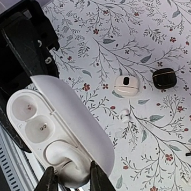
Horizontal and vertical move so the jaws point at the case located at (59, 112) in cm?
0.7 cm left; 3.5 cm up
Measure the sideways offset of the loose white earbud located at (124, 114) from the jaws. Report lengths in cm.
11.5 cm right
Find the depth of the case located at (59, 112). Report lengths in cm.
8.7 cm
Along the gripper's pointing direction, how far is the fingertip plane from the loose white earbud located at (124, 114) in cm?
24.6 cm
